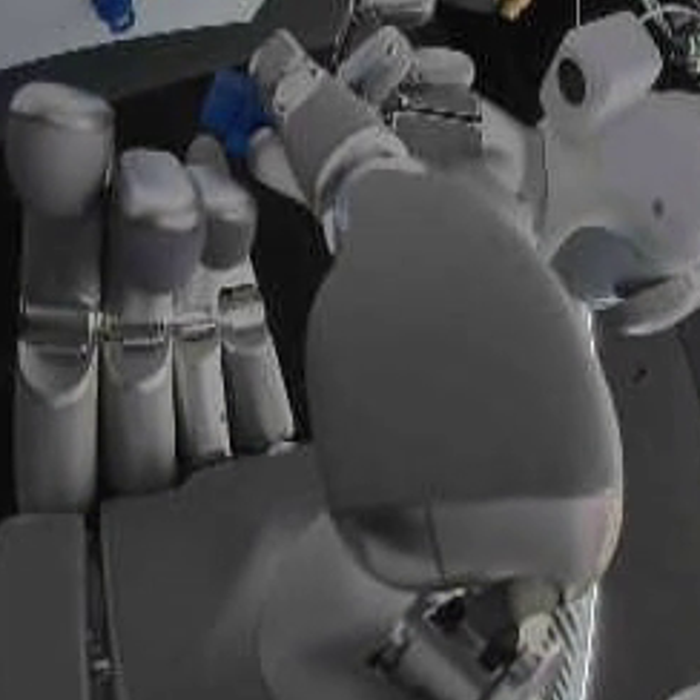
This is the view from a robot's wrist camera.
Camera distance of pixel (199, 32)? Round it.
10 inches
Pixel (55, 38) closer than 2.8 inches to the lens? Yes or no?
No
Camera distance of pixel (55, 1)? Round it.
5 inches
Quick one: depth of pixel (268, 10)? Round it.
11 inches
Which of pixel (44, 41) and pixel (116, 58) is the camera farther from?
Pixel (116, 58)
